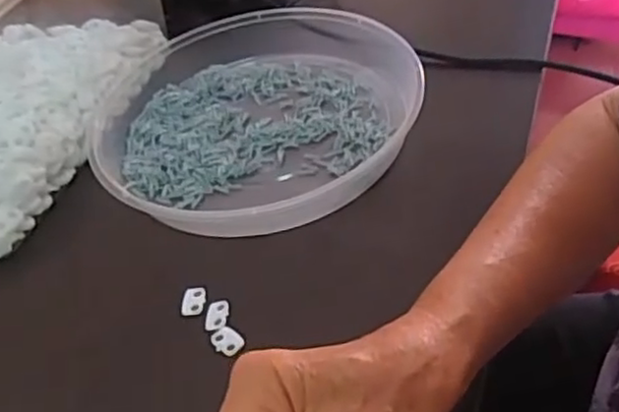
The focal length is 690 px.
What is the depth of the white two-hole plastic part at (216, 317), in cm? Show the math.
Opposite edges: (217, 300), (217, 330)
Physical size ≈ 1.7 cm
Apparent size = 330 − 300 = 30 px
Distance = focal length × physical size / apparent size = 690 × 1.7 / 30 = 39.1 cm
